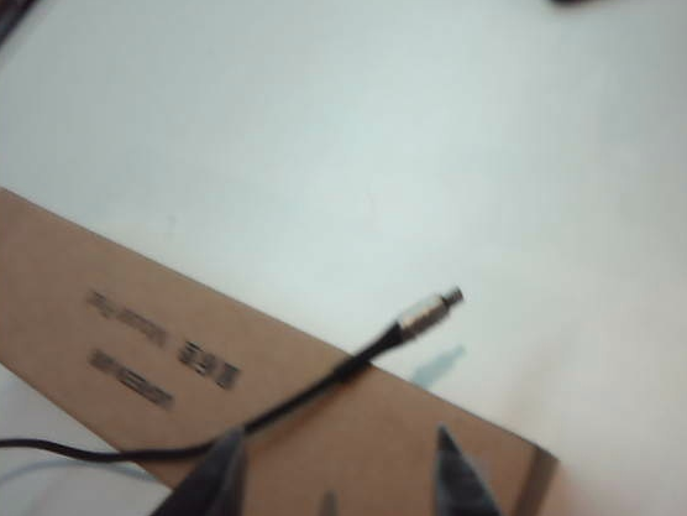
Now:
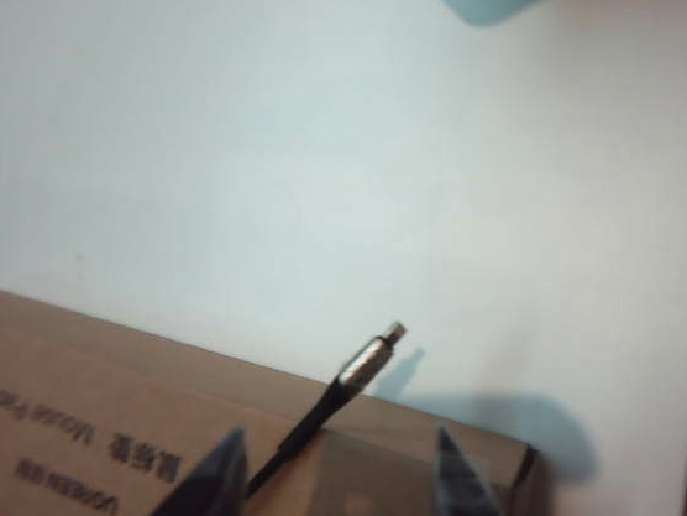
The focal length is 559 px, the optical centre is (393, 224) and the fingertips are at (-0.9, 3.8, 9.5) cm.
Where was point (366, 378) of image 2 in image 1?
[422, 328]
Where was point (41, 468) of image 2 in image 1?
[113, 362]
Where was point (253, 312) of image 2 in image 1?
[317, 288]
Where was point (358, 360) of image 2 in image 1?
[419, 310]
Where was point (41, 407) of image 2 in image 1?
[125, 310]
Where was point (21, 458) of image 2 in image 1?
[98, 351]
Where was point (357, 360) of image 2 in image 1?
[417, 310]
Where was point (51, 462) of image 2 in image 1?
[123, 357]
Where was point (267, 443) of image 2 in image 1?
[322, 363]
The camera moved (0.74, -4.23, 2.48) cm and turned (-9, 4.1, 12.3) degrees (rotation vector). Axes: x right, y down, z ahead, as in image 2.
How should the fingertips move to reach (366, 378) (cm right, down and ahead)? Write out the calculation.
Match in image 1: (422, 328)
Lens distortion: small
Without the rotation = (422, 328) rotated by (9, -4.1, -12.3) degrees = (394, 235)
Shift in y = 235 − 378 = -143 px
Pixels from centre = 235 − 224 = 11 px
Depth = (focal length × move down − pixels from centre × move ahead) / shift = (559 × (-4.23) − 11 × 2.48) / (-143) = (-2364.57 − 27.28) / (-143) = -2391.85 / (-143) = 16.7 cm
Right of the camera = (x − centre x) × depth / focal length = (366 − 393) × 16.7 / 559 = -0.8 cm
Down from the camera = (y − centre y) × depth / focal length = (378 − 224) × 16.7 / 559 = 4.6 cm
From the fingertips = (right, down, depth) − fingertips = (-0.8, 4.6, 16.7) − (-0.9, 3.8, 9.5) = (0.1, 0.8, 7.2) cm
Would closing now pinch that exact spot? no
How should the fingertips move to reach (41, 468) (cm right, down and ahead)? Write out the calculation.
Match in image 1: (113, 362)
Lens distortion: small
Without the rotation = (113, 362) rotated by (9, -4.1, -12.3) degrees = (99, 336)
Shift in y = 336 − 468 = -132 px
Pixels from centre = 336 − 224 = 112 px
Depth = (focal length × move down − pixels from centre × move ahead) / shift = (559 × (-4.23) − 112 × 2.48) / (-132) = (-2364.57 − 277.76) / (-132) = -2642.33 / (-132) = 20.0 cm
Right of the camera = (x − centre x) × depth / focal length = (41 − 393) × 20.0 / 559 = -12.6 cm
Down from the camera = (y − centre y) × depth / focal length = (468 − 224) × 20.0 / 559 = 8.7 cm
From the fingertips = (right, down, depth) − fingertips = (-12.6, 8.7, 20.0) − (-0.9, 3.8, 9.5) = (-11.7, 4.9, 10.5) cm
Would closing now pinch that exact spot? no
